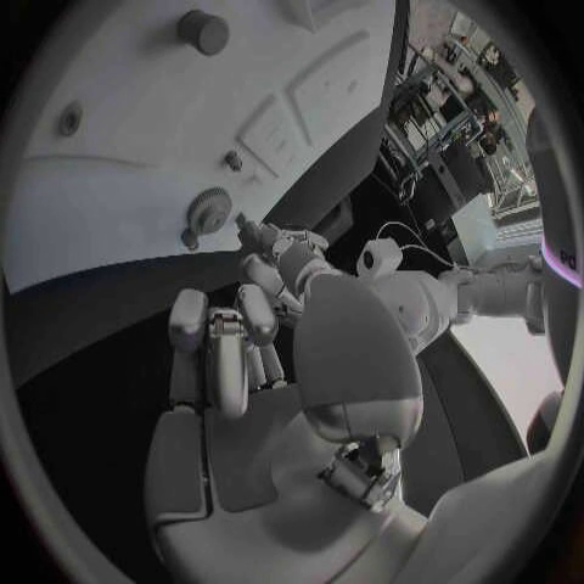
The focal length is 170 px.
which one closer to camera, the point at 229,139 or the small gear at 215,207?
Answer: the point at 229,139
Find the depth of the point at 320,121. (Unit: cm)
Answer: 17.3 centimeters
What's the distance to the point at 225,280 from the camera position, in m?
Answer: 0.467 meters
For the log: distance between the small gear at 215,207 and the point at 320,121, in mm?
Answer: 166 millimeters
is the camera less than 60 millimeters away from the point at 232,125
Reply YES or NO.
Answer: NO
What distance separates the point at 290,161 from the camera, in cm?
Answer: 21.4 centimeters
